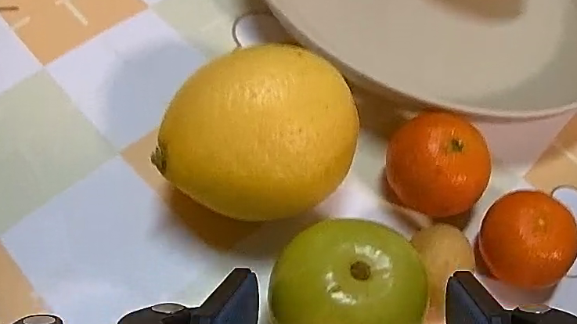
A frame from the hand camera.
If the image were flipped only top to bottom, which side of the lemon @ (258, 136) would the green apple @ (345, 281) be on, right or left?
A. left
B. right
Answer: B
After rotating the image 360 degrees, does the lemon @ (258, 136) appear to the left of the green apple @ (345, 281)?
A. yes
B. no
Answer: A
